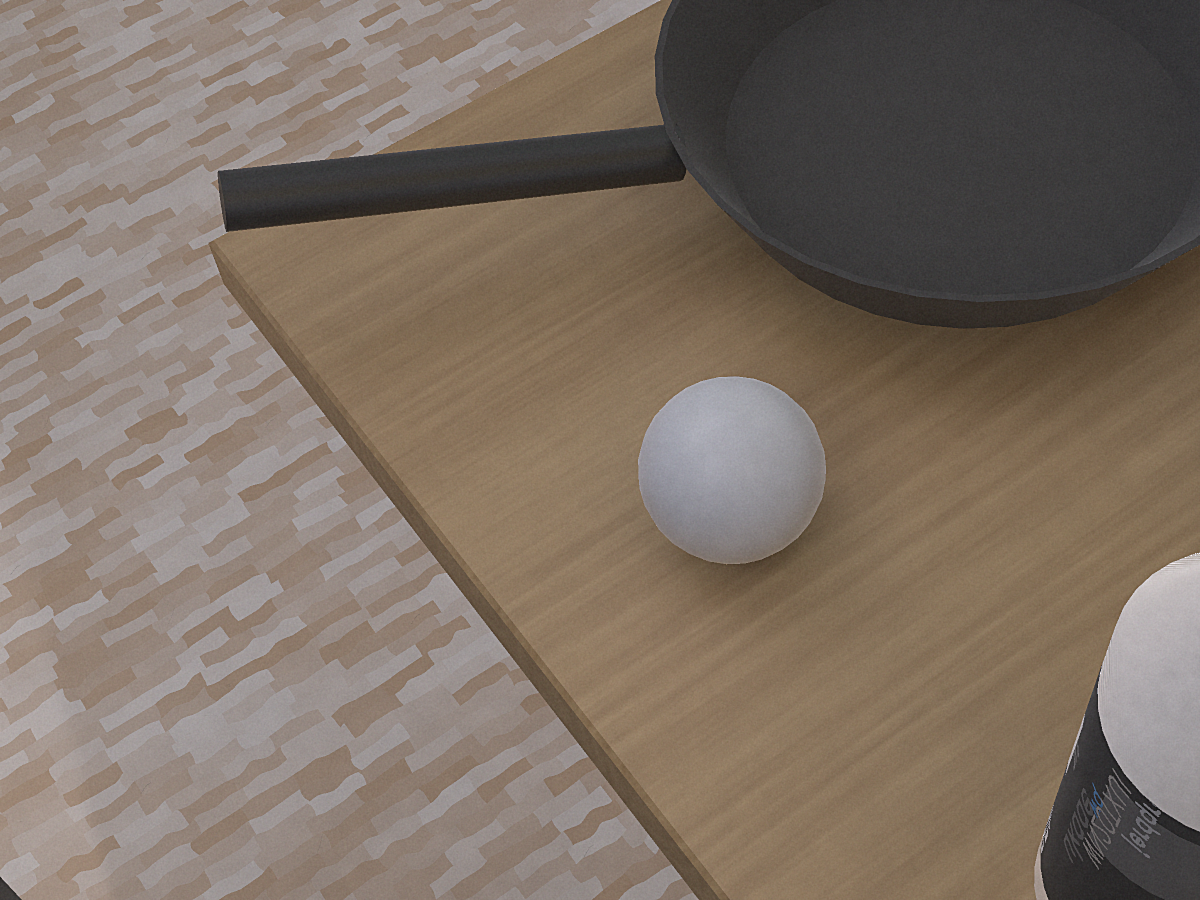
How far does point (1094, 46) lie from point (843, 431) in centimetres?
22.1

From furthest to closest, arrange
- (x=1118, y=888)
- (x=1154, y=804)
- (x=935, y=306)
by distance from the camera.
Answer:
(x=935, y=306)
(x=1118, y=888)
(x=1154, y=804)

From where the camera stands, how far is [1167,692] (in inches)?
16.00

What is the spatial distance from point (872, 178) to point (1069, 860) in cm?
30.7

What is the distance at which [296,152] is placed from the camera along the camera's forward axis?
1.790 meters

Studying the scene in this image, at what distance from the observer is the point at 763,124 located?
2.374ft

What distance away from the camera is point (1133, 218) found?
68.2 centimetres

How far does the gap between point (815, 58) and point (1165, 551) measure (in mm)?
263

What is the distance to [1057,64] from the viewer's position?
2.399ft

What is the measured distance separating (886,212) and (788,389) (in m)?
0.091

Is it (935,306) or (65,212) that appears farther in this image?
(65,212)

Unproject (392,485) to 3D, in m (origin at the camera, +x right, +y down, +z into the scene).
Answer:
(-0.076, 0.013, 0.651)

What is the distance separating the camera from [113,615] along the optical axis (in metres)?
1.496

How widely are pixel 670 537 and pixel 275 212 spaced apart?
185 millimetres

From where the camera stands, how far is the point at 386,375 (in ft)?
2.194

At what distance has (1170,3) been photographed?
0.722m

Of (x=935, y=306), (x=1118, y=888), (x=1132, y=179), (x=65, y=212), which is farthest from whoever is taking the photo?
(x=65, y=212)

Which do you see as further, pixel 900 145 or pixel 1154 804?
pixel 900 145

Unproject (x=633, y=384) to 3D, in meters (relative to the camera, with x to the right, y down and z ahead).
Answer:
(0.012, -0.024, 0.658)

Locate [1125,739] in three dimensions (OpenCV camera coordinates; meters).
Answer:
(0.125, 0.069, 0.422)

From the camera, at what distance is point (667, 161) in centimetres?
66.7

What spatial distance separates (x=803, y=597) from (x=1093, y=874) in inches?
6.06
